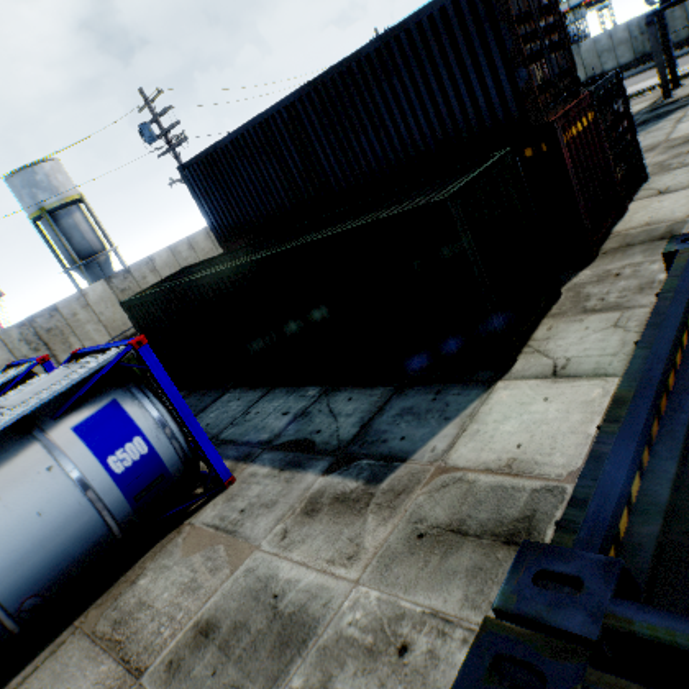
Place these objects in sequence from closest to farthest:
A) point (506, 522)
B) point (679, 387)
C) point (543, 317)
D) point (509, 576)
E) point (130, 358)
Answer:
point (509, 576) < point (679, 387) < point (506, 522) < point (543, 317) < point (130, 358)

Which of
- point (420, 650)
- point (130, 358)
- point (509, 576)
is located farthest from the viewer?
point (130, 358)

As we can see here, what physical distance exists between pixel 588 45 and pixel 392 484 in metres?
45.9

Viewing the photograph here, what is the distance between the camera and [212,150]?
16484 millimetres

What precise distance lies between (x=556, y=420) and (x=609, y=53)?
44.5 meters

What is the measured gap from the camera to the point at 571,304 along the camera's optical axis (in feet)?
31.6

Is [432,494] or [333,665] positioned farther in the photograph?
[432,494]

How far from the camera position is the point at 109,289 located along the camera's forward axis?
81.1 feet

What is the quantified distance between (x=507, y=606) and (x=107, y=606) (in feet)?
26.5

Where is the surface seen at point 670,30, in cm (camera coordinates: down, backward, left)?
(-2284, -3697, -2371)

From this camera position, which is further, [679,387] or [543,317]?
[543,317]

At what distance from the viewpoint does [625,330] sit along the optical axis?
803 centimetres

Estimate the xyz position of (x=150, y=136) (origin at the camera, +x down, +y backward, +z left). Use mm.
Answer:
(-8701, -22100, 8103)

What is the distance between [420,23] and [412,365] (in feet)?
23.1

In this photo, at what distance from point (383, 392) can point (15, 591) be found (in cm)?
622

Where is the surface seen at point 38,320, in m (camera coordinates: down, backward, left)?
(-1.02, -22.64, 12.91)

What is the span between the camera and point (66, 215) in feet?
133

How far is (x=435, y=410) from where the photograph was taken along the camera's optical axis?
8470 mm

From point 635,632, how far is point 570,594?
20cm

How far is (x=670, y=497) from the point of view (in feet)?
5.38

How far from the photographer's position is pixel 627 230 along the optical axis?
455 inches

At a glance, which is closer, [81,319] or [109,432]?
[109,432]

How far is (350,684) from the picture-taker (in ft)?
16.1
